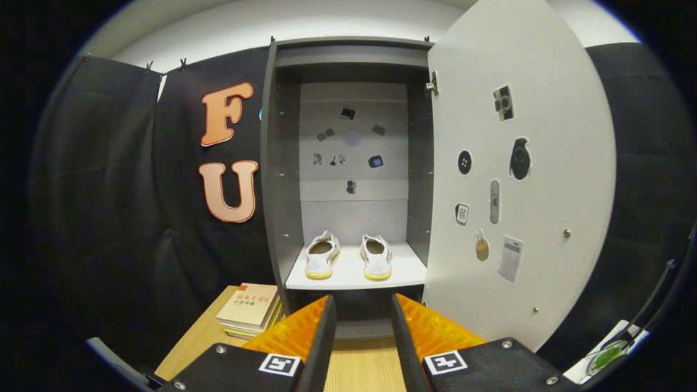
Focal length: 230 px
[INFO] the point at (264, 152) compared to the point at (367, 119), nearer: the point at (264, 152)
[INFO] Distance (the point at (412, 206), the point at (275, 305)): 590 millimeters
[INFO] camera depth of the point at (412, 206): 690 millimeters
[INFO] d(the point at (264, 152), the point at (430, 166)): 356 millimeters
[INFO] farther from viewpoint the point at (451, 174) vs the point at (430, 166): the point at (430, 166)
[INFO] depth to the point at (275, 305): 681 millimeters
